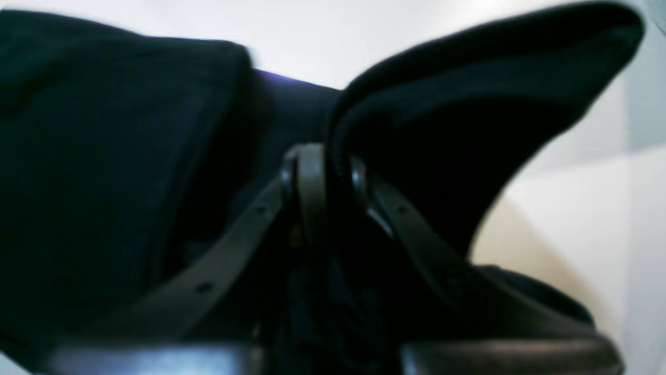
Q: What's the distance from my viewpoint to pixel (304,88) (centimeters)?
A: About 20.4 cm from the camera.
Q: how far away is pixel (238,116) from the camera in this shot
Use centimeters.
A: It's roughly 19.6 cm from the lens.
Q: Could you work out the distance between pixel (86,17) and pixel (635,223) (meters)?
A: I'd say 0.443 m.
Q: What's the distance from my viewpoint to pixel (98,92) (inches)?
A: Roughly 7.6 in.
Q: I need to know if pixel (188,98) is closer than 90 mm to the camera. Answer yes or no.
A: No.
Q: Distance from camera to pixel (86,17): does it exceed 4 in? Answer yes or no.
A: Yes.
